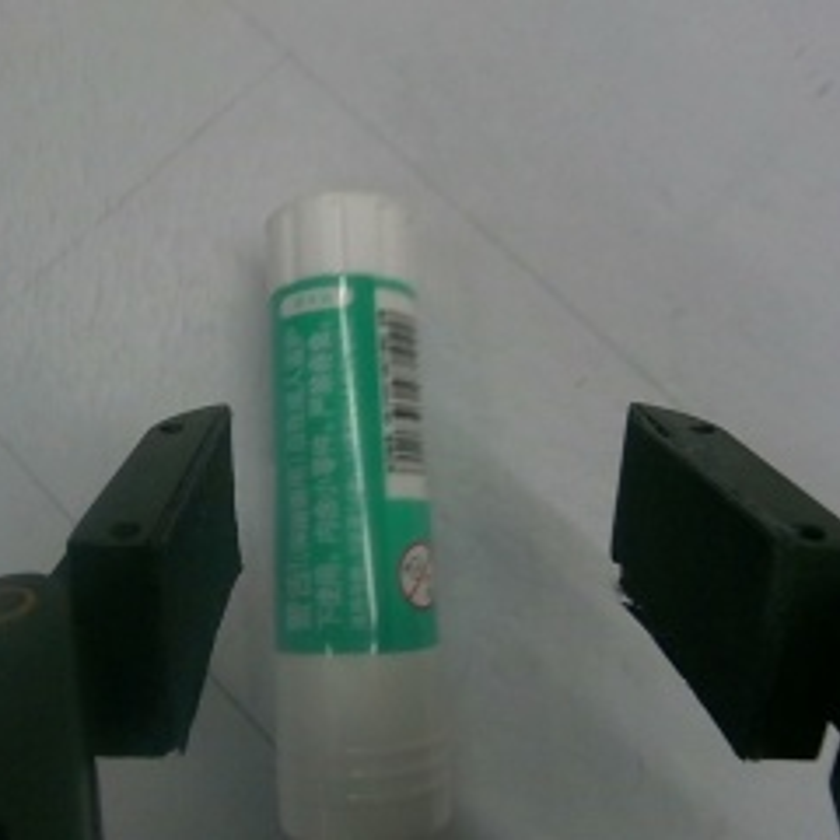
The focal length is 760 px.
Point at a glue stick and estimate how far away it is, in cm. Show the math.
Position in the image: (362, 733)
Edges: (276, 517), (427, 515)
Size in pixels = √((427 - 276)² + (517 - 515)²) = 151 px
Actual size ≈ 2.3 cm
Depth = focal length · actual size / size in pixels = 760 · 2.3 / 151 = 11.6 cm
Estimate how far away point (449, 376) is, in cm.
14.4
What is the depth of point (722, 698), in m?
0.077
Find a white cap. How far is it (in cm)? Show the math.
Position in the image: (337, 232)
Edges: (271, 243), (407, 232)
Size in pixels = √((407 - 271)² + (243 - 232)²) = 136 px
Actual size ≈ 2.3 cm
Depth = focal length · actual size / size in pixels = 760 · 2.3 / 136 = 12.9 cm
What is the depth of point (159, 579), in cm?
6.9
